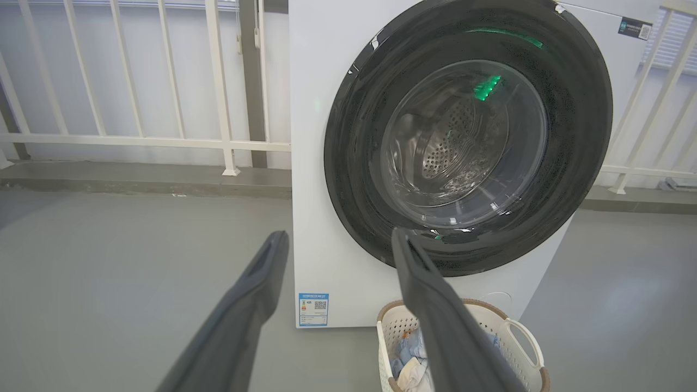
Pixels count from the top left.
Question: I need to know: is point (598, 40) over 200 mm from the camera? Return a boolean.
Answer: true

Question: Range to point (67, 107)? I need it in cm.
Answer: 106.3 cm

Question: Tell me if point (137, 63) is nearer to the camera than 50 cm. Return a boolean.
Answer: false

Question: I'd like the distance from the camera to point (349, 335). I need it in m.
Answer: 0.617 m

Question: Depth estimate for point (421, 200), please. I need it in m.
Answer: 0.518 m

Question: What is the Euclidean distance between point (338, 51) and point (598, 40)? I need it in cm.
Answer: 40.0 cm

